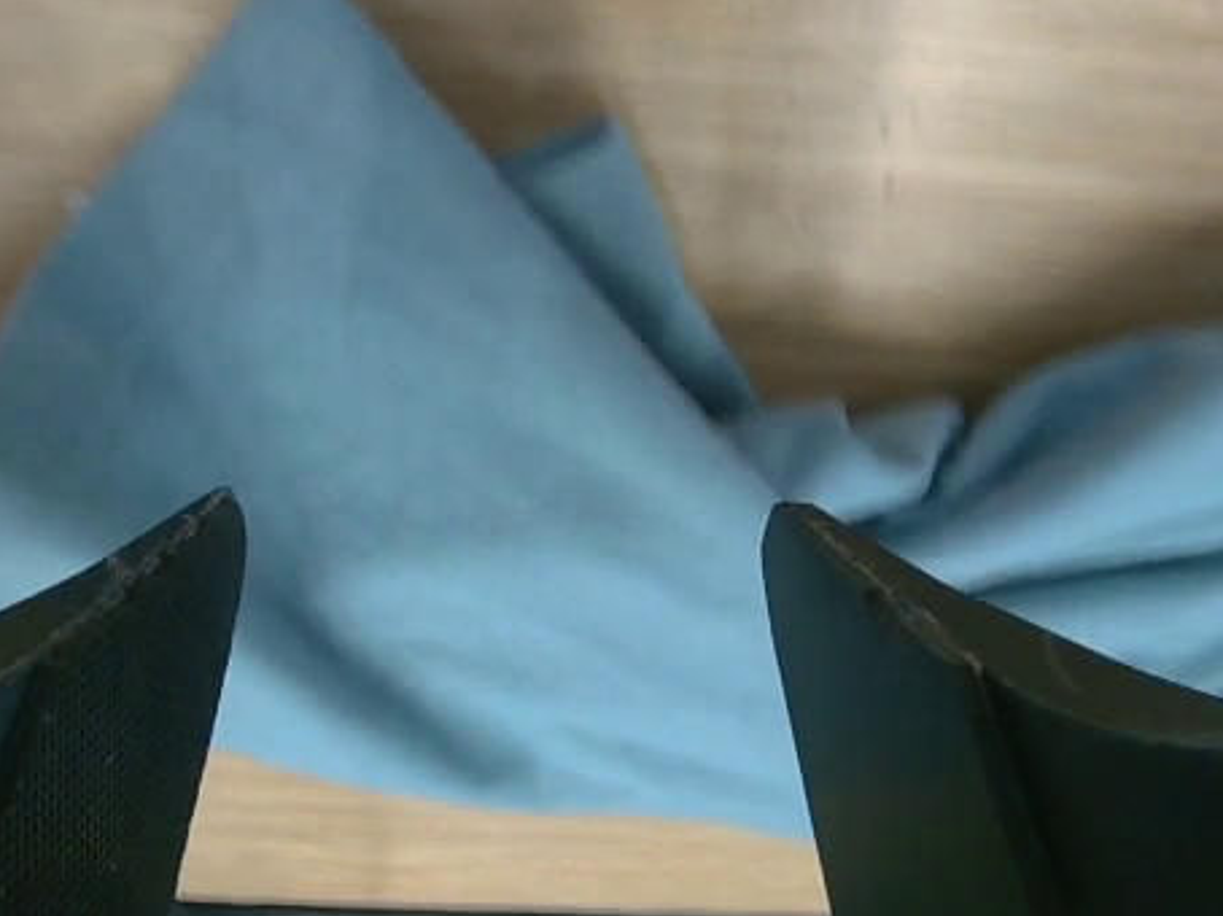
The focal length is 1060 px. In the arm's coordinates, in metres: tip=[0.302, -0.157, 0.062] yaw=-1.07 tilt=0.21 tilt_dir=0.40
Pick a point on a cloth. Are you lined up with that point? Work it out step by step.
Cloth: at (507, 464)
Going straight down, the gripper lands at: (509, 394)
Offset right in the image ≈ 0.000 m
Offset up in the image ≈ -0.013 m
Image right, in the arm's axes = (cos(yaw), sin(yaw)) = (cos(-1.07), sin(-1.07)) = (0.480, -0.877)
Image up, in the arm's axes = (-sin(yaw), cos(yaw)) = (0.877, 0.480)
Move = offset right × image right + offset up × image up = 0.000 × (0.480, -0.877) + (-0.013) × (0.877, 0.480) = (-0.011, -0.006) m
Goal = tip + move = (0.302, -0.157) + (-0.011, -0.006) = (0.291, -0.163) m
Length of the move = √((-0.011)² + (-0.006)²) = 0.013 m
Lined up (within 0.02 m)? 0.013 < 0.02, so yes
